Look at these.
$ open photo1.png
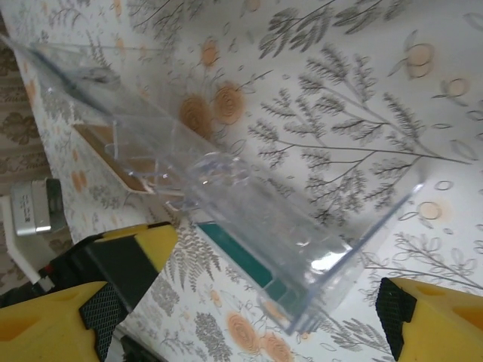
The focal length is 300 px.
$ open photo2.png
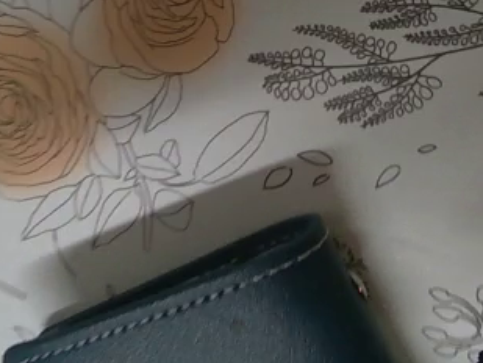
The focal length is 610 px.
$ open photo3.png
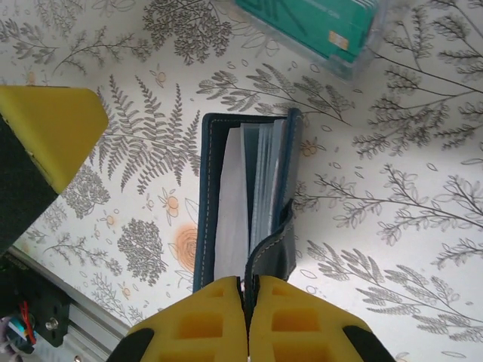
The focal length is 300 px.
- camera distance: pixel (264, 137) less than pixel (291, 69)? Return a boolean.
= True
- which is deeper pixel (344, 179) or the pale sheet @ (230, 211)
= pixel (344, 179)
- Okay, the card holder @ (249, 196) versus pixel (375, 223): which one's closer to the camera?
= card holder @ (249, 196)
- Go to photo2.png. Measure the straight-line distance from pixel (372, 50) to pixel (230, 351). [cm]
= 6.2
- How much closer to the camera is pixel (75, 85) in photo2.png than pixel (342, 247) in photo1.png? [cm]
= 4.7
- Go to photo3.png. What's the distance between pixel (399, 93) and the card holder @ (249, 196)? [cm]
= 10.5
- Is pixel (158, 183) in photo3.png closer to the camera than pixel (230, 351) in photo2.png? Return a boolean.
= False
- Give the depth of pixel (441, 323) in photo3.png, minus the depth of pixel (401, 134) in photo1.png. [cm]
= 3.1
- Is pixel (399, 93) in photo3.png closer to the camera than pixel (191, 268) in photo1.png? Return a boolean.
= True
